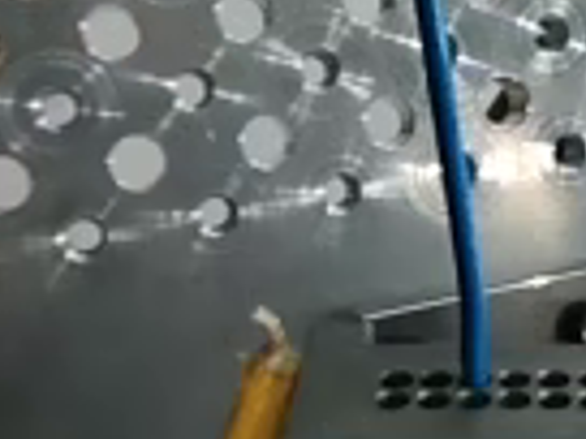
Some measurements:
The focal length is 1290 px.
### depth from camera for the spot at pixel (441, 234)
About 21.2 cm from the camera.

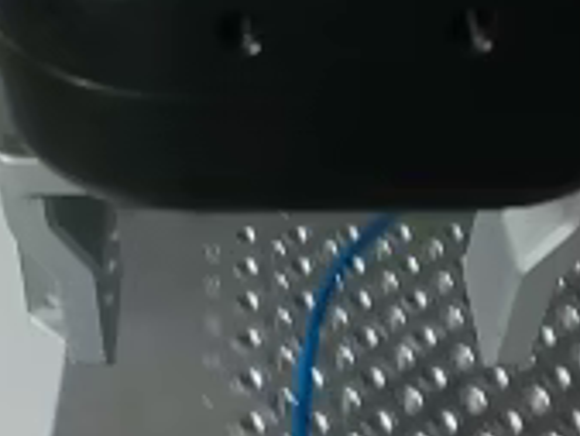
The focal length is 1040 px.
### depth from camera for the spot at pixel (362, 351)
About 35.0 cm from the camera.

